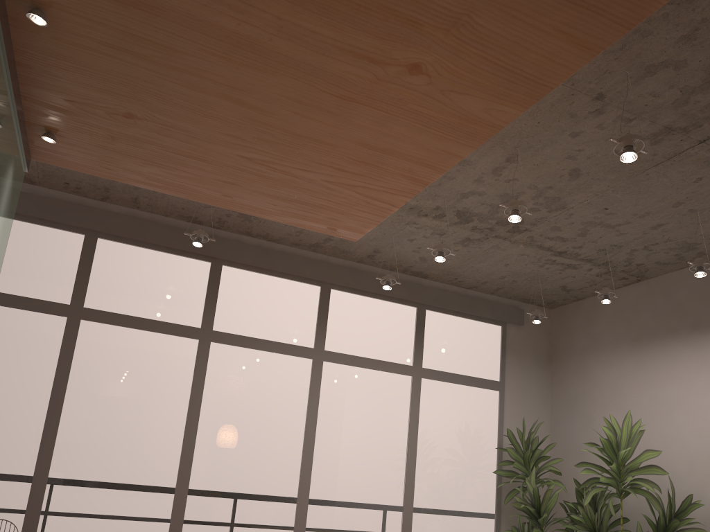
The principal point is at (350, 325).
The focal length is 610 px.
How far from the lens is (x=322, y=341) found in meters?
5.56

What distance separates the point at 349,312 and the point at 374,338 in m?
0.35

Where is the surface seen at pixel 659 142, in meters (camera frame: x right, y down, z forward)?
(1.76, -1.04, 3.49)

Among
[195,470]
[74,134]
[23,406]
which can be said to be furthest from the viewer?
[195,470]

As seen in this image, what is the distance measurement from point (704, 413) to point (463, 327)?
2.25 metres

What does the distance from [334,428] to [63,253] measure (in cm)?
267

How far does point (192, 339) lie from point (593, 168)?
3304mm

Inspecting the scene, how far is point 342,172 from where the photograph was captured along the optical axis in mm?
2568

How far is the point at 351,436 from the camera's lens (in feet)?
18.1

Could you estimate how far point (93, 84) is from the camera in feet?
6.99

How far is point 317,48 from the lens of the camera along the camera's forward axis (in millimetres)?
1840

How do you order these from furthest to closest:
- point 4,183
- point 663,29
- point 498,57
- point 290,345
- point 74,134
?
point 290,345, point 663,29, point 74,134, point 4,183, point 498,57

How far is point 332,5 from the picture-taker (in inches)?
65.7

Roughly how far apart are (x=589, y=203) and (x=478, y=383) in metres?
2.39

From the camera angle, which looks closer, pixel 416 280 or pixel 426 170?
pixel 426 170

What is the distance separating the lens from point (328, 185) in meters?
2.70

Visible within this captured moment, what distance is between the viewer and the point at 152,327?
499 centimetres

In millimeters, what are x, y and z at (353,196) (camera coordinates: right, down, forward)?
(13, -586, 2779)

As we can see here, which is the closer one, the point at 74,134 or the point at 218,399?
the point at 74,134

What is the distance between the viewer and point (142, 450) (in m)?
4.78

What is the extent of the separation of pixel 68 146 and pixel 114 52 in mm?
772

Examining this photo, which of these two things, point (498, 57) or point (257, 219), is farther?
point (257, 219)

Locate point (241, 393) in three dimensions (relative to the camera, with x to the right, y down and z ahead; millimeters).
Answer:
(-923, 580, 5184)
